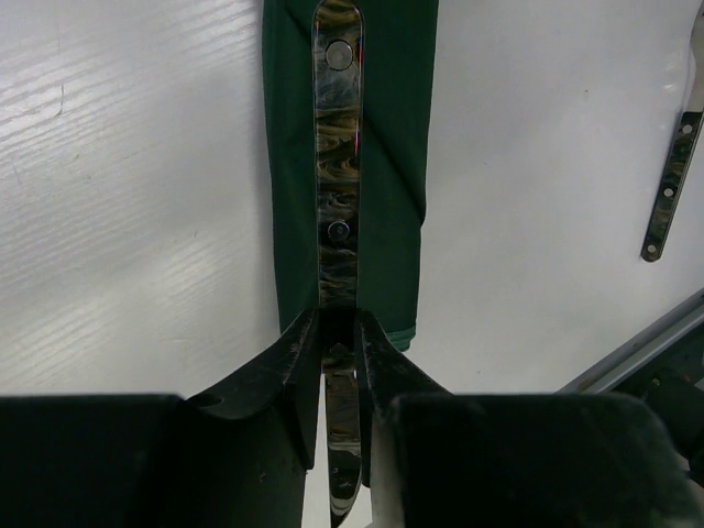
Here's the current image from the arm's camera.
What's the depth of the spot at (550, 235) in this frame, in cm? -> 30 cm
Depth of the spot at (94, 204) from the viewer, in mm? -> 183 mm
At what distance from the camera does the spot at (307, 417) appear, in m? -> 0.10 m
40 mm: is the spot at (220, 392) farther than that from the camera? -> Yes
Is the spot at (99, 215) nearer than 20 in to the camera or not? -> Yes
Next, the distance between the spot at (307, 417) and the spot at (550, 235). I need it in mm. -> 258 mm
